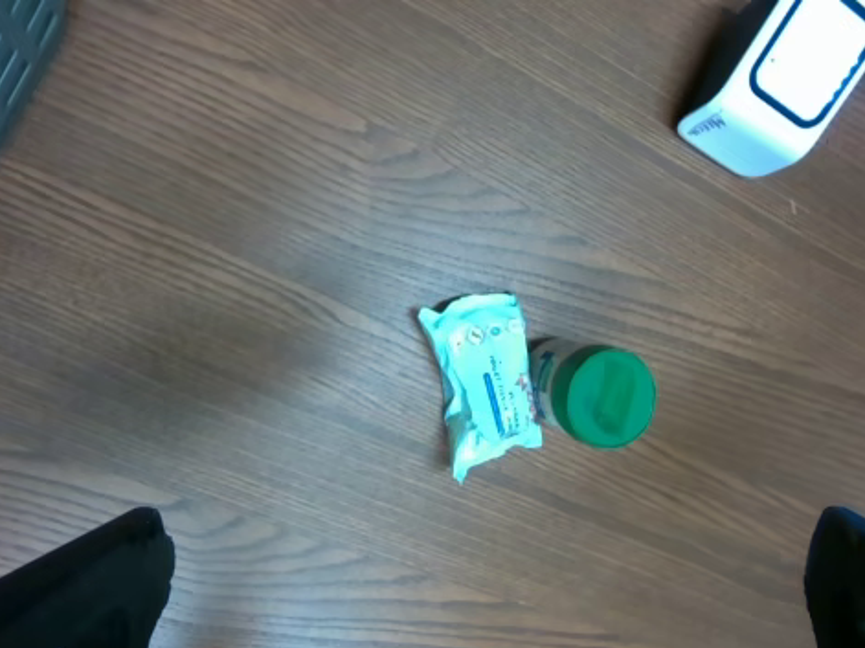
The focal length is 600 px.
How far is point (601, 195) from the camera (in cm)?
46.8
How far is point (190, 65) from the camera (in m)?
0.38
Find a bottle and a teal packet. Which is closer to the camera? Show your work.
Bottle: pixel (594, 382), depth ≈ 38.1 cm
Teal packet: pixel (476, 331), depth ≈ 42.3 cm
Depths: 38.1 < 42.3
Closer: bottle
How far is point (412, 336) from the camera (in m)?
0.43
